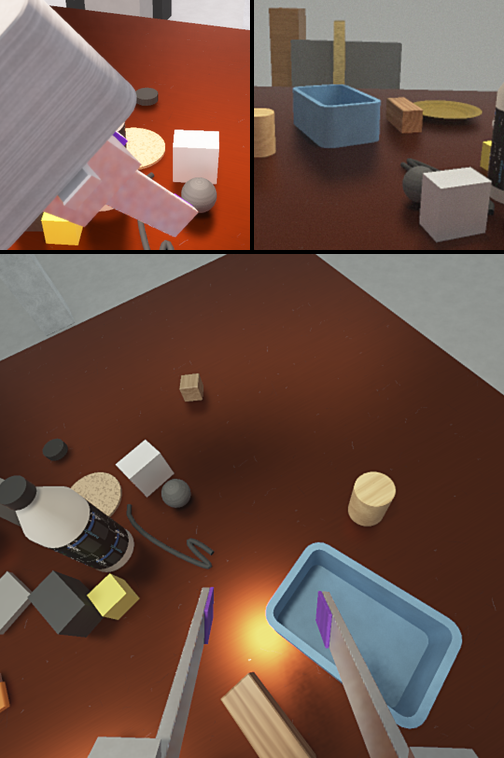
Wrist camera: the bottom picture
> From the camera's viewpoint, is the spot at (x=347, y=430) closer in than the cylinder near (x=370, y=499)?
no
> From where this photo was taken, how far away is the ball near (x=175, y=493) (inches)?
Depth: 16.8 inches.
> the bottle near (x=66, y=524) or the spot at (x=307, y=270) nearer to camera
The bottle near (x=66, y=524), by the look of it.
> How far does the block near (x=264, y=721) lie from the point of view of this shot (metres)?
Approximately 0.298 metres.
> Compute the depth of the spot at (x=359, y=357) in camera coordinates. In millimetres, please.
Close to 532 millimetres.
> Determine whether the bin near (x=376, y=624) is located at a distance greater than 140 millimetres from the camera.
yes
